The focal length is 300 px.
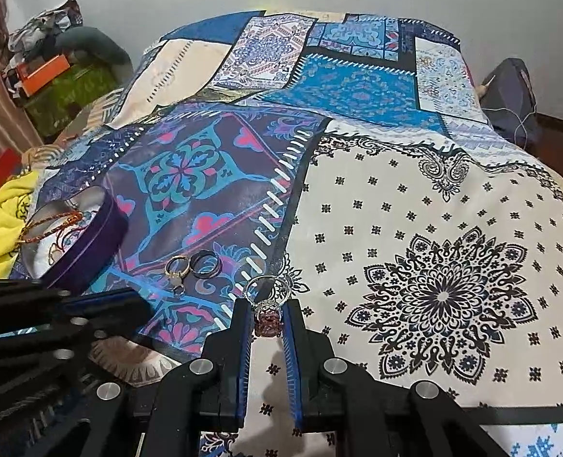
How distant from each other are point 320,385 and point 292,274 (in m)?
0.121

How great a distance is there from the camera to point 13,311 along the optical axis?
0.108m

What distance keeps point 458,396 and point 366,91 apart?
0.468 metres

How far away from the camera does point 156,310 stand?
0.589ft

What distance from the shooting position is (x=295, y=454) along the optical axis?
11.5 centimetres

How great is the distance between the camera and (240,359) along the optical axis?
0.081 meters

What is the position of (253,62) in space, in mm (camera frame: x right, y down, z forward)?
(-52, -337, 538)

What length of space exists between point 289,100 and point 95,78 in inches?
62.26

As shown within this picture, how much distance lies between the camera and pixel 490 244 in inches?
5.51

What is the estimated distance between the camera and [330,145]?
0.780 feet

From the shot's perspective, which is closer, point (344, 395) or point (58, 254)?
point (344, 395)

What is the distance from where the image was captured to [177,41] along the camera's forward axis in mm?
578

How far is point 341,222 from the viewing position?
20.2cm

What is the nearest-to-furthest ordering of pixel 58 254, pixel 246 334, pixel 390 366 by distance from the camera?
pixel 246 334
pixel 390 366
pixel 58 254

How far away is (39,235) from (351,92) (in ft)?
1.557

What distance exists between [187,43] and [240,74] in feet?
0.678

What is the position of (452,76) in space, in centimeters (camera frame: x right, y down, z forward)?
(34.0, -29.9, 45.9)

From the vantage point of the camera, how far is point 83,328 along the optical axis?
11.4 centimetres

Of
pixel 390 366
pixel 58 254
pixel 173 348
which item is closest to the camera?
pixel 390 366

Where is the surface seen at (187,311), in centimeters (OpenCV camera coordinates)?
(-5.9, 5.2, 17.6)

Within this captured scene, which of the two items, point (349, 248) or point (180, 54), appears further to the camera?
point (180, 54)

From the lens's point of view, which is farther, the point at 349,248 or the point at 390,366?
the point at 349,248

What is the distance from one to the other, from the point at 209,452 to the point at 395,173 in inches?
8.46
